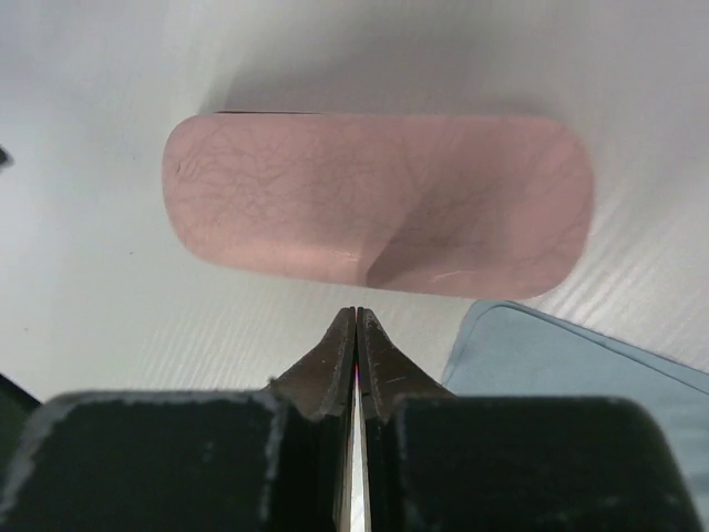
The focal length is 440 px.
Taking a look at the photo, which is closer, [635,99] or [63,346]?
[635,99]

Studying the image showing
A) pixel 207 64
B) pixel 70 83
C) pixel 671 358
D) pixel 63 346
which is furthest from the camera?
pixel 63 346

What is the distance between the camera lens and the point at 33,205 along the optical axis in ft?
0.813

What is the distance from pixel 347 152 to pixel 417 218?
0.032 m

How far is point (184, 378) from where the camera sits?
0.248m

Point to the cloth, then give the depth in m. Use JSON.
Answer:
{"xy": [577, 360], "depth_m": 0.177}

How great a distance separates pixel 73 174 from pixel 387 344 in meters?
0.216

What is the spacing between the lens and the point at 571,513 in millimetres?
28

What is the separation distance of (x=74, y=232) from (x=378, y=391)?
0.779 feet

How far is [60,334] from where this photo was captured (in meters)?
0.270

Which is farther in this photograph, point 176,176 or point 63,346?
point 63,346

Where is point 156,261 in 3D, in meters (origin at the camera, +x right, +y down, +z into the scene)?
(-0.109, -0.004, 0.232)

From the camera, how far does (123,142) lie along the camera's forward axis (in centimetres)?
21.7

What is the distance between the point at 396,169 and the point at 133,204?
15.5 cm

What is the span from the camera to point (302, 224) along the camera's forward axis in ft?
0.514

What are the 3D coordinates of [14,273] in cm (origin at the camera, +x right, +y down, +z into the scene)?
(-21.5, 0.3, 26.7)

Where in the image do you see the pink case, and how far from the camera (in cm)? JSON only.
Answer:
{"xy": [376, 206], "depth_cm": 14.7}

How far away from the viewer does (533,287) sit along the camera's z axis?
150 mm

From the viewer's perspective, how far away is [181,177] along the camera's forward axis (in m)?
0.166
